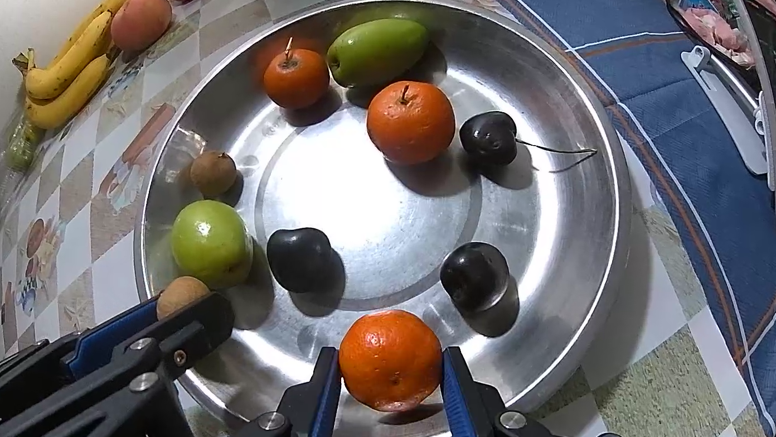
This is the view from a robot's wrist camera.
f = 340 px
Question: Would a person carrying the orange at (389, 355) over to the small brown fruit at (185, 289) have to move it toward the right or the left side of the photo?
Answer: Left.

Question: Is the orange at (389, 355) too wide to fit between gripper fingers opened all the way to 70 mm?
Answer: No.

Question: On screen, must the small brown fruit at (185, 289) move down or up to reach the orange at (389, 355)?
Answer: Down.

